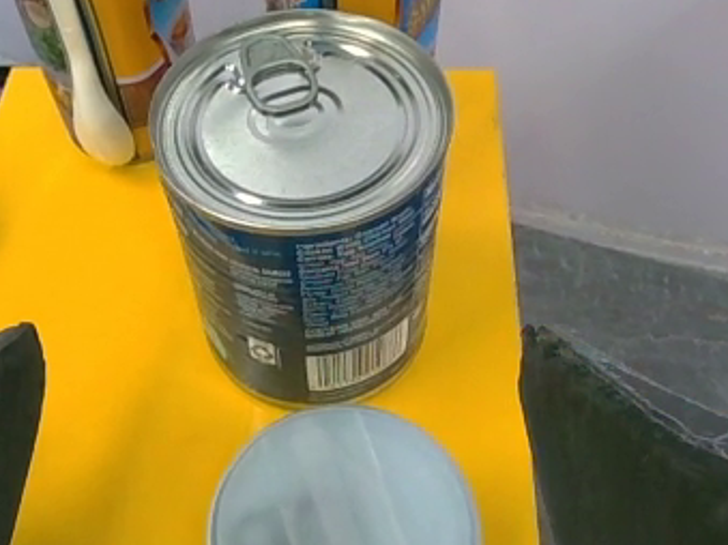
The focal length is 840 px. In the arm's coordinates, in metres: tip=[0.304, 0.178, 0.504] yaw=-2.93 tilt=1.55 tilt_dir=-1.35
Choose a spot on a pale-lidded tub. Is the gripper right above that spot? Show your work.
Pale-lidded tub: at (342, 535)
Where the gripper would land: (301, 515)
Error right in the image ≈ 0.010 m
Error up in the image ≈ -0.005 m
Image right, in the arm's axes = (cos(yaw), sin(yaw)) = (cos(-2.93), sin(-2.93)) = (-0.978, -0.210)
Image up, in the arm's axes = (-sin(yaw), cos(yaw)) = (0.210, -0.978)
Move = error right · image right + error up · image up = 0.010 · (-0.978, -0.210) + (-0.005) · (0.210, -0.978) = (-0.011, 0.003) m
New position = tip + move = (0.304, 0.178) + (-0.011, 0.003) = (0.293, 0.181) m
Distance to move = √((-0.011)² + 0.003²) = 0.011 m
Lined up (within 0.02 m)? 0.011 < 0.02, so yes
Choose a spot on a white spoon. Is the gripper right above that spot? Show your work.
White spoon: at (104, 136)
Where the gripper would land: (301, 515)
Error right in the image ≈ -0.082 m
Error up in the image ≈ 0.174 m
Image right, in the arm's axes = (cos(yaw), sin(yaw)) = (cos(-2.93), sin(-2.93)) = (-0.978, -0.210)
Image up, in the arm's axes = (-sin(yaw), cos(yaw)) = (0.210, -0.978)
Move = error right · image right + error up · image up = -0.082 · (-0.978, -0.210) + 0.174 · (0.210, -0.978) = (0.117, -0.153) m
New position = tip + move = (0.304, 0.178) + (0.117, -0.153) = (0.421, 0.025) m
Distance to move = √(0.117² + (-0.153)²) = 0.193 m
Lined up (within 0.02 m)? 0.193 ≥ 0.02, so no
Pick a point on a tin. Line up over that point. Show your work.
Tin: at (303, 125)
Where the gripper would land: (301, 515)
Error right in the image ≈ 0.004 m
Error up in the image ≈ 0.098 m
Image right, in the arm's axes = (cos(yaw), sin(yaw)) = (cos(-2.93), sin(-2.93)) = (-0.978, -0.210)
Image up, in the arm's axes = (-sin(yaw), cos(yaw)) = (0.210, -0.978)
Move = error right · image right + error up · image up = 0.004 · (-0.978, -0.210) + 0.098 · (0.210, -0.978) = (0.017, -0.097) m
New position = tip + move = (0.304, 0.178) + (0.017, -0.097) = (0.321, 0.081) m
Distance to move = √(0.017² + (-0.097)²) = 0.098 m
Lined up before moving (within 0.02 m)? 0.098 ≥ 0.02, so no
